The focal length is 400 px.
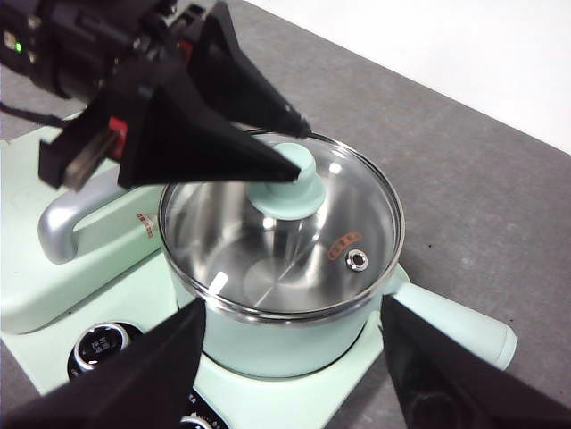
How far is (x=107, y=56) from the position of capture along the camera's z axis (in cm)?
17.2

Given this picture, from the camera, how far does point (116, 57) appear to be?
6.74 inches

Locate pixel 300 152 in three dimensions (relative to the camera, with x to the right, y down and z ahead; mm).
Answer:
(4, -36, 235)

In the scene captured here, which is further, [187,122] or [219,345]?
[219,345]

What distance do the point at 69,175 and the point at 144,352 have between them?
0.100 meters

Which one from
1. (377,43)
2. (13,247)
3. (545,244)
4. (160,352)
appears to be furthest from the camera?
(377,43)

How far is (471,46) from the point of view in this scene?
1.918ft

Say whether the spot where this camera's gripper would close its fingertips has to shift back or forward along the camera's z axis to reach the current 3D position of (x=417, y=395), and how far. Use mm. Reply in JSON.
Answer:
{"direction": "back", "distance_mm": 29}

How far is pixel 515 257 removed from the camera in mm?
437

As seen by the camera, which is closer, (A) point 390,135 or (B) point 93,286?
(B) point 93,286

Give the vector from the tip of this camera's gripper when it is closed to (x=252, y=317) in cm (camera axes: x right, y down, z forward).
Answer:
(-2.2, 2.6, 9.1)

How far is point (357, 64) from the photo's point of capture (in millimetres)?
689

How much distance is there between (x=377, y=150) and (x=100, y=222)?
36.2cm

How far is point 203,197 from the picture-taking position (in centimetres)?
27.8

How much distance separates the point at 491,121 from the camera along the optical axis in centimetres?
60.6

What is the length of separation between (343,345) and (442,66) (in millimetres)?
517

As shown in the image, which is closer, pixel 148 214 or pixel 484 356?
pixel 484 356

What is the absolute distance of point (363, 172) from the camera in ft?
0.908

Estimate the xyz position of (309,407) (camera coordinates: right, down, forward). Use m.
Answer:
(0.011, 0.129, 0.267)

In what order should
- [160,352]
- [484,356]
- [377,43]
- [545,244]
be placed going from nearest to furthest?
1. [160,352]
2. [484,356]
3. [545,244]
4. [377,43]

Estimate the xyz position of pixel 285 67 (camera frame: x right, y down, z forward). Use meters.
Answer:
(-0.012, -0.239, 0.662)

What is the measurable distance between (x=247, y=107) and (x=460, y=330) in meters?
0.185

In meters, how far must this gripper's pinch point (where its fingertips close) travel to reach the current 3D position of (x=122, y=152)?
0.102

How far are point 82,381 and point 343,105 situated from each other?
0.573 meters

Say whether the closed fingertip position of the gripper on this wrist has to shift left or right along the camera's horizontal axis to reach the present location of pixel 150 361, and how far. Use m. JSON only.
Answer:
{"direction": "left", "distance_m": 0.031}

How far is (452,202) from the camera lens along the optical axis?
486 millimetres
